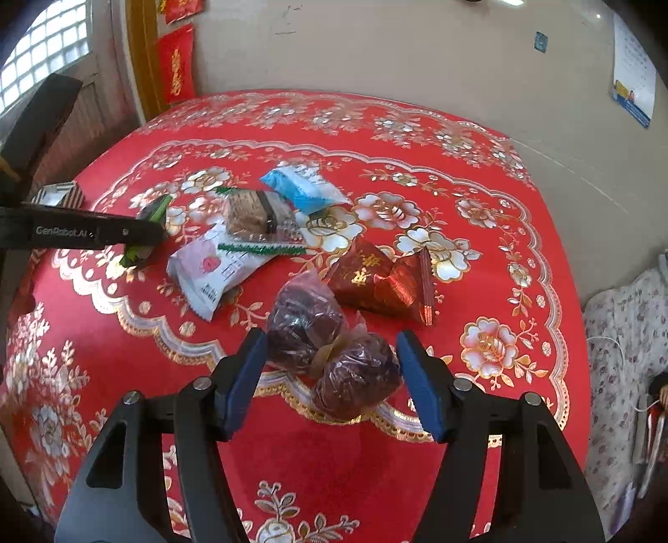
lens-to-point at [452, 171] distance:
280 millimeters
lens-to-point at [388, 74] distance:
428 millimeters
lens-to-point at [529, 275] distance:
184 millimeters
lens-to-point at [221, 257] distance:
165 millimeters
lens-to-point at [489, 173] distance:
289 millimeters
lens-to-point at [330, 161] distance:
278 millimeters
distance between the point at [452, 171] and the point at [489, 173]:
69 millimeters
